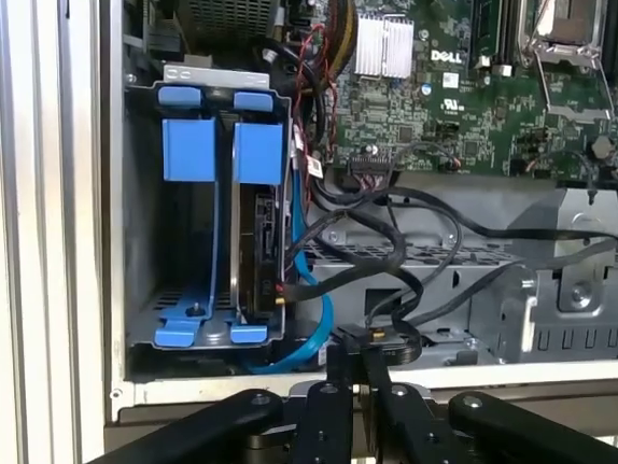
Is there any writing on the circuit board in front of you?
Yes, there is.
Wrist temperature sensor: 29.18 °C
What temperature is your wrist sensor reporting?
My wrist sensor is reporting 29.18 °C.
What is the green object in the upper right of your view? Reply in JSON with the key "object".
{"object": "motherboard"}
What depth would a depth sensor at the camera report for the point at column 233, row 350? In cm, please.
The depth of the point at column 233, row 350 is 19.9 cm.
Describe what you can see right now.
An open desktop computer case is in view, with a green Dell motherboard, blue drive caddies on the left, black and blue cables, and a black gripper at the bottom edge.
Of the two, the point at column 603, row 51 and the point at column 585, row 363, which is closest to the camera?
Comparing the point at column 603, row 51 with the point at column 585, row 363, the nearer to the camera is the point at column 585, row 363.
So which is further, the green motherboard near column 459, row 75 or the point near column 256, row 242?
Measured from the camera, the farther of the green motherboard near column 459, row 75 and the point near column 256, row 242 is the green motherboard.
